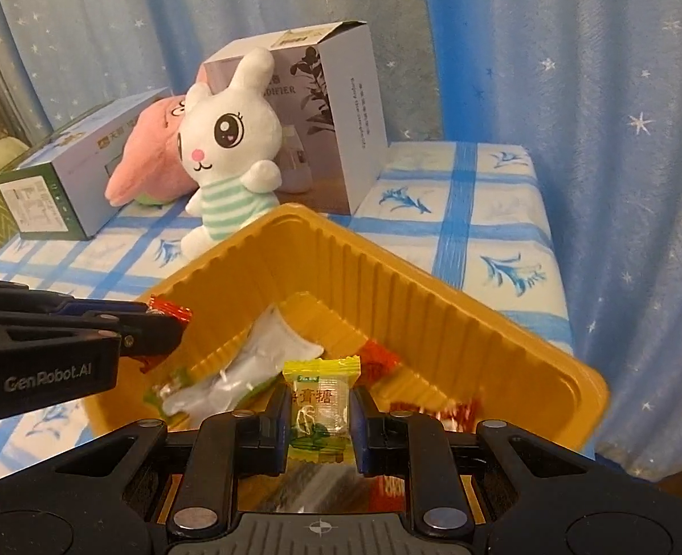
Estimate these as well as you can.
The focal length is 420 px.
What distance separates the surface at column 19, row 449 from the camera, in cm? 27.5
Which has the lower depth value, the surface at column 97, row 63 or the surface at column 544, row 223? surface at column 544, row 223
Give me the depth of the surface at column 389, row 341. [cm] 29.1
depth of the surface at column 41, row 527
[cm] 4.4
